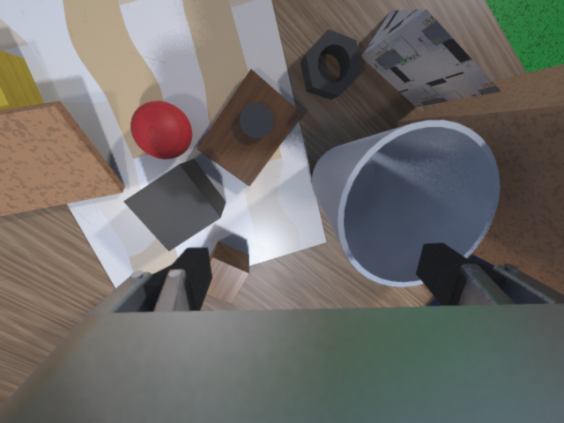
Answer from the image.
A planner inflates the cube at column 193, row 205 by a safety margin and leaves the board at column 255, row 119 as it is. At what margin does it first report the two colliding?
1.0 centimeters

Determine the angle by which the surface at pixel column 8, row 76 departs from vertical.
0°

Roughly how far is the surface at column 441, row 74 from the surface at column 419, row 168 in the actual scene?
6.2 centimeters

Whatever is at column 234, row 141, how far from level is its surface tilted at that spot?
0°

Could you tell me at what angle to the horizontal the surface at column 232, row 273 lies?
0°

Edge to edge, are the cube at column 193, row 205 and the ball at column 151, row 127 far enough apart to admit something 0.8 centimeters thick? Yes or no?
no

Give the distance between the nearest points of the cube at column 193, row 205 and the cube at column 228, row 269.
2.6 centimeters

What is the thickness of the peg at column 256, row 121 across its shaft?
2.5 centimeters

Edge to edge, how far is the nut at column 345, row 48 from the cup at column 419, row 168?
3.6 centimeters

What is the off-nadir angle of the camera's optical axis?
18°

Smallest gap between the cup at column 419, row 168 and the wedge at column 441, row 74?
4.6 centimeters

